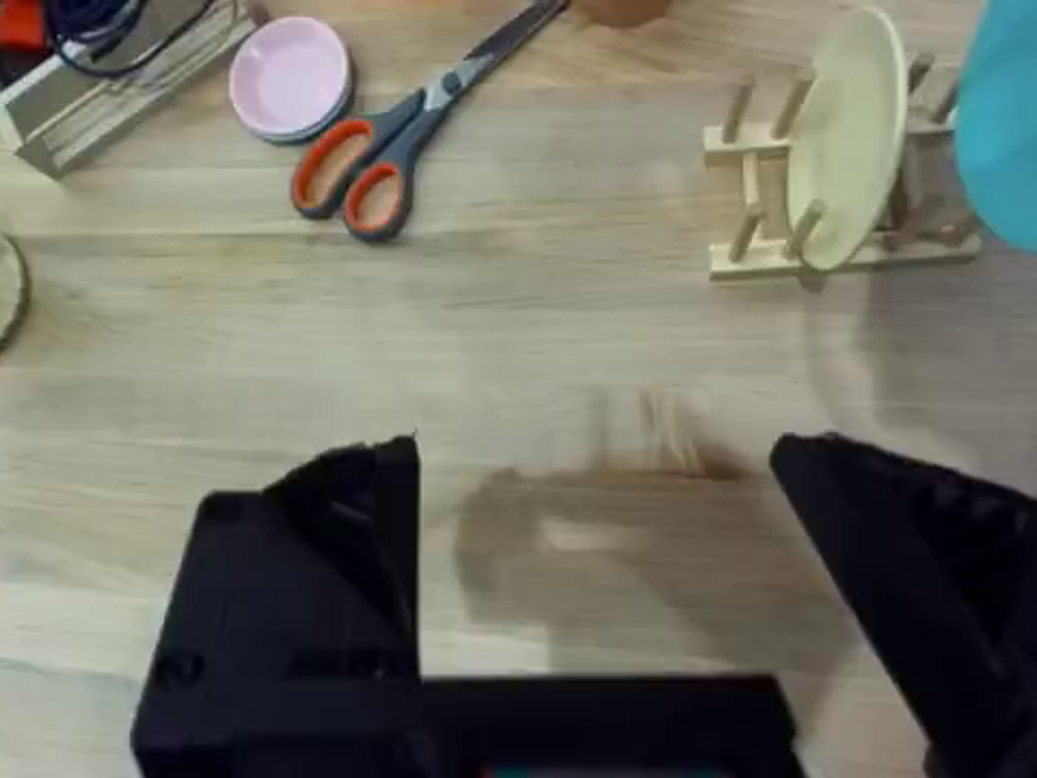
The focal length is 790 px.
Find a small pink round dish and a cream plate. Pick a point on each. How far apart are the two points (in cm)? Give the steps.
Small pink round dish: at (290, 78), depth ≈ 49.9 cm
Cream plate: at (852, 137), depth ≈ 35.1 cm
Gap in the image plane ≈ 28.8 cm
Depth gap = 49.9 - 35.1 = 14.8 cm
Distance = √(gap in the image plane² + depth gap²) = √(28.8² + 14.8²) = 32.4 cm
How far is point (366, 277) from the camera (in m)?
0.475
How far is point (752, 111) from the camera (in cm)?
44.0
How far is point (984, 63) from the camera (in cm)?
28.2
